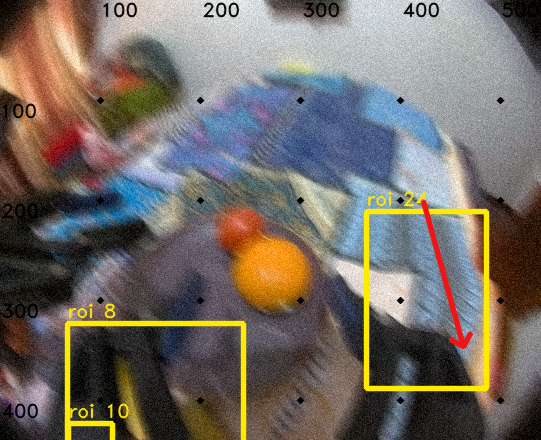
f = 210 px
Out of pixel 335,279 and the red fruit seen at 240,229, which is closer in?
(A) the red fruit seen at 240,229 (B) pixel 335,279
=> B
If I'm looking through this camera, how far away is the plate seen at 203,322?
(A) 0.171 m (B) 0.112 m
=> A
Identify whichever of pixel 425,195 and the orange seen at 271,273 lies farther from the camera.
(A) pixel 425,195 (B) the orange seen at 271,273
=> A
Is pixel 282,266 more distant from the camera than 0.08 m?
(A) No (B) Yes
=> B
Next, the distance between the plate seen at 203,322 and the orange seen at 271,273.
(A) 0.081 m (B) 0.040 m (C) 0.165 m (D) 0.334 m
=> A
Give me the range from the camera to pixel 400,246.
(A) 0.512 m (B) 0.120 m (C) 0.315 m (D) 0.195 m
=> D
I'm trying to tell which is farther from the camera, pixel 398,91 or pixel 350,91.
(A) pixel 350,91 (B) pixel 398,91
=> B
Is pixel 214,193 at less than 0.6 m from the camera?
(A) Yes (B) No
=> A
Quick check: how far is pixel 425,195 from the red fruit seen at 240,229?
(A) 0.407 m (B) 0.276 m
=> B
